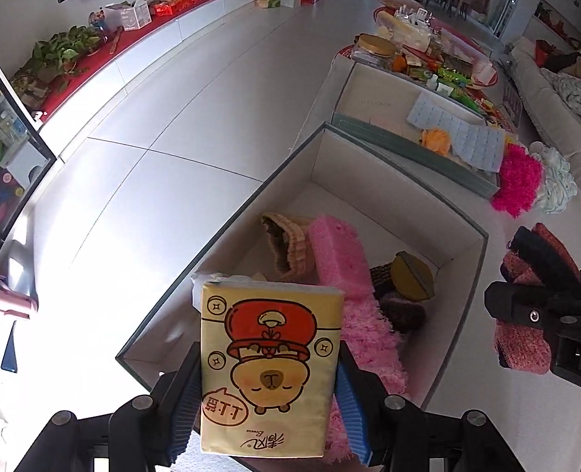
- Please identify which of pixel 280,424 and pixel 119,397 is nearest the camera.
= pixel 280,424
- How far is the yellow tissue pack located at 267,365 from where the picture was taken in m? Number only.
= 0.093
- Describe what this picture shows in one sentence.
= A black gripper holds a pale yellow packet with a cartoon bear on it above an open grey bin of soft pink and brown items, on a white surface with more clutter around the edges.
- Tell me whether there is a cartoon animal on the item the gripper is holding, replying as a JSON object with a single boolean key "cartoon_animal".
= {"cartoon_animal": true}
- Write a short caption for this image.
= Gripper holding a bear-print packet over a bin
